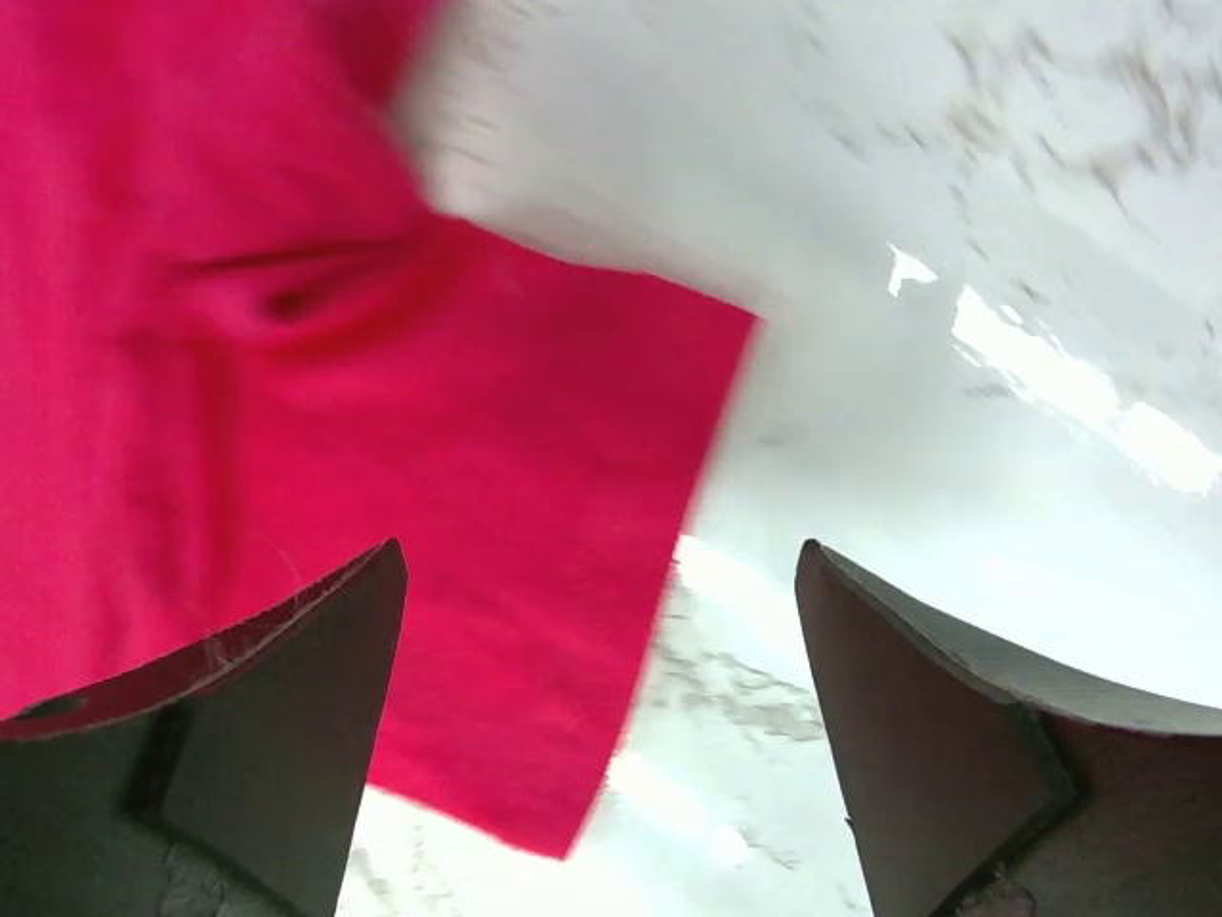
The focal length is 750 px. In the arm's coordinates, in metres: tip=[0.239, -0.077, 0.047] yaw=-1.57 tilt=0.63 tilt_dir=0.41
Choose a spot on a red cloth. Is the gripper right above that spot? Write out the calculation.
Red cloth: at (273, 367)
Going straight down, the gripper lands at: (642, 501)
Gap right in the picture ~ -0.100 m
Gap up in the picture ~ 0.030 m
Picture right, in the arm's axes = (cos(yaw), sin(yaw)) = (cos(-1.57), sin(-1.57)) = (0.001, -1.000)
Picture up, in the arm's axes = (-sin(yaw), cos(yaw)) = (1.000, 0.001)
Move = gap right * picture right + gap up * picture up = -0.100 * (0.001, -1.000) + 0.030 * (1.000, 0.001) = (0.030, 0.100) m
Goal = tip + move = (0.239, -0.077) + (0.030, 0.100) = (0.269, 0.023) m
Length of the move = sqrt(0.030**2 + 0.100**2) = 0.104 m
Lined up (within 0.02 m)? 0.104 >= 0.02, so no
